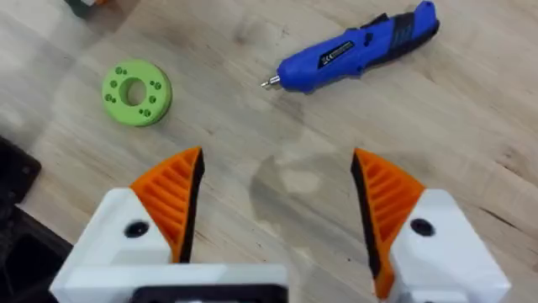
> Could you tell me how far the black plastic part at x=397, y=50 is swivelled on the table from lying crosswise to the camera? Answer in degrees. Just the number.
26
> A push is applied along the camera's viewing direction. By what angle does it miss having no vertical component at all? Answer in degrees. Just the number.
85
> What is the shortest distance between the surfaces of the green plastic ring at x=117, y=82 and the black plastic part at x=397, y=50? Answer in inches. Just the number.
10.0
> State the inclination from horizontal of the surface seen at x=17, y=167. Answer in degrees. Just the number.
14
